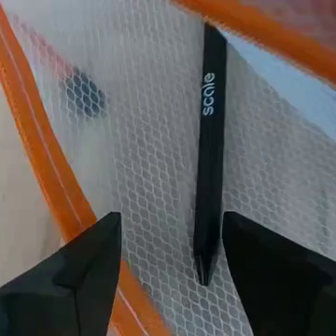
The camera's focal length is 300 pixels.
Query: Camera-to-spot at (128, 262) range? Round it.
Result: 0.12 m.
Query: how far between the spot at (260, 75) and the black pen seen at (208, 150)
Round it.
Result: 0.04 m.
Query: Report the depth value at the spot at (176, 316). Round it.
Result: 0.12 m.
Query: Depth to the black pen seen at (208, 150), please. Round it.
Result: 0.12 m.
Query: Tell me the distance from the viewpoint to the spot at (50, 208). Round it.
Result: 0.11 m.
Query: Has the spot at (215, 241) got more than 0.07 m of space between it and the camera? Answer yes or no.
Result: Yes.
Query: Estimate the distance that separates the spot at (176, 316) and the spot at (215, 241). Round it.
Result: 0.03 m.
